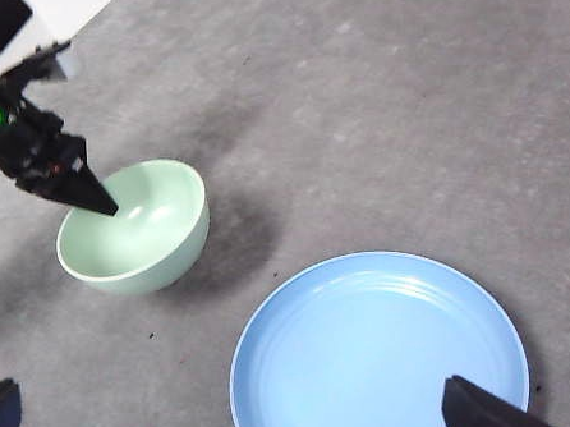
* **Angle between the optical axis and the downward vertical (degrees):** 43
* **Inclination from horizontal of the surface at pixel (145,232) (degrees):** 19
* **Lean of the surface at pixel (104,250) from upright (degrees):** 44
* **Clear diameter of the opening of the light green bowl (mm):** 132
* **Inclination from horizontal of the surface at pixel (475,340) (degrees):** 28
